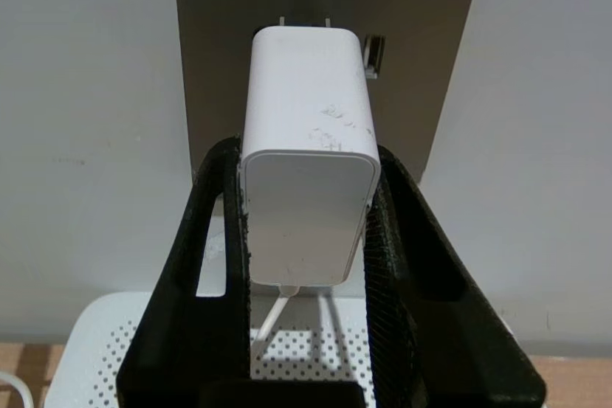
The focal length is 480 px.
Teleop here, how wide is the adapter so I can set the jaws? [cm] Answer in JSON.
=> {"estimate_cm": 2.9}
What's the end-to-end length of the adapter? [cm] Answer in JSON.
=> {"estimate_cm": 7.0}
Give me the depth of the socket. [cm] Answer in JSON.
=> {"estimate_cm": 14.6}
What is the direct line distance between the socket and the adapter? [cm] Answer in JSON.
=> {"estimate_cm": 6.0}
